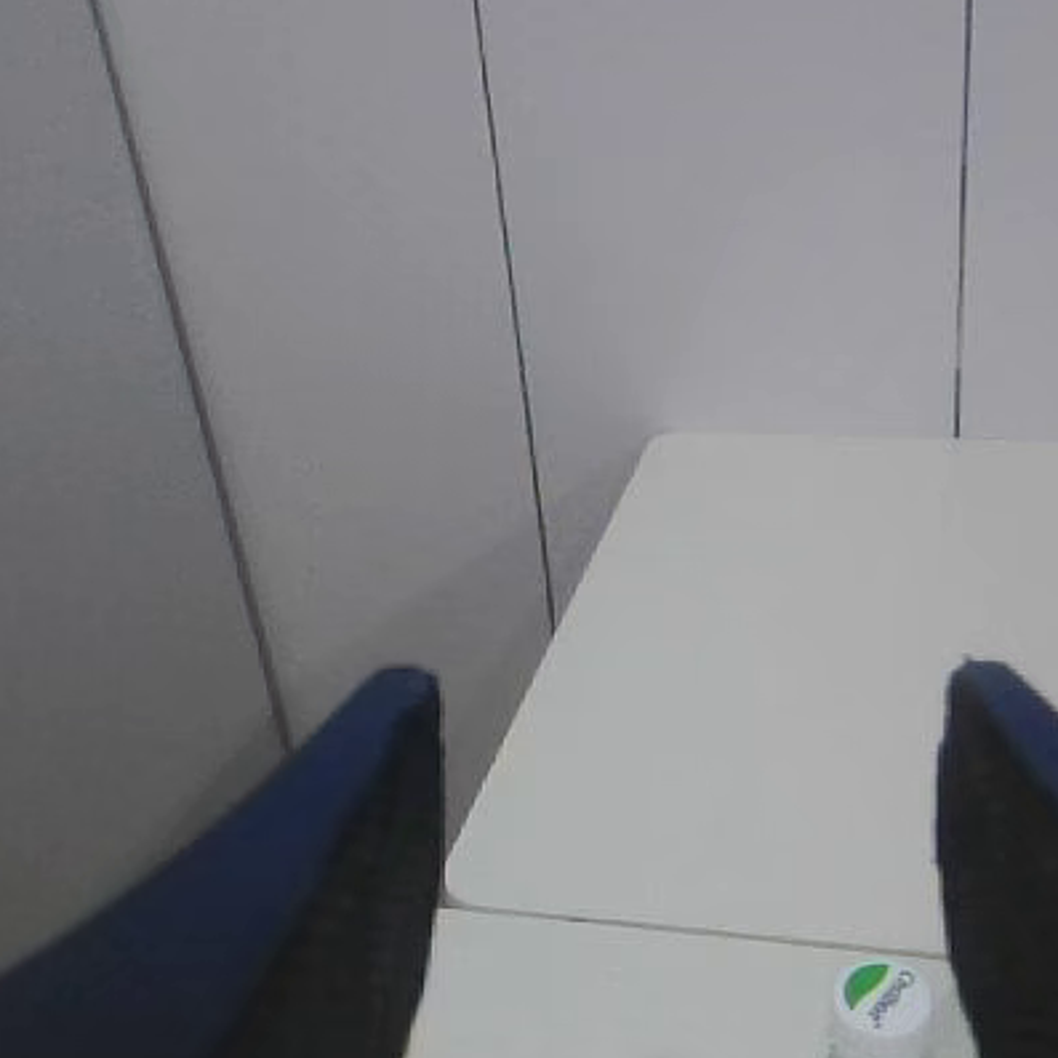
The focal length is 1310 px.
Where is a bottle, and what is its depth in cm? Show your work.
Pixel: (886, 1003)
Opposite edges: (832, 1028), (934, 1028)
Span in pixels = 934 - 832 = 102 px
Physical span ~ 3.1 cm
Distance = focal length * physical span / span in pixels = 1310 * 3.1 / 102 = 39.8 cm
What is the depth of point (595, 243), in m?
1.147
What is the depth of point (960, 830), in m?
0.111
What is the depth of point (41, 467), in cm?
109.0
